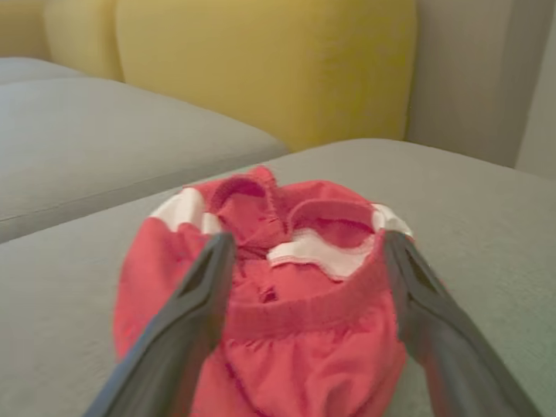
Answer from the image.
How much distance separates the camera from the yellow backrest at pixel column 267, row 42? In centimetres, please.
Its depth is about 77.9 cm.
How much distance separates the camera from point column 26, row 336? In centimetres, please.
Its depth is about 23.3 cm.
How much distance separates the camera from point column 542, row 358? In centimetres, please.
Its depth is about 21.6 cm.
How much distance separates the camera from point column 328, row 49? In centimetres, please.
Its depth is about 69.4 cm.
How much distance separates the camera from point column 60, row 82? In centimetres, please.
Its depth is about 122.3 cm.
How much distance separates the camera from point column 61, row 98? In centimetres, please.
Its depth is about 98.7 cm.
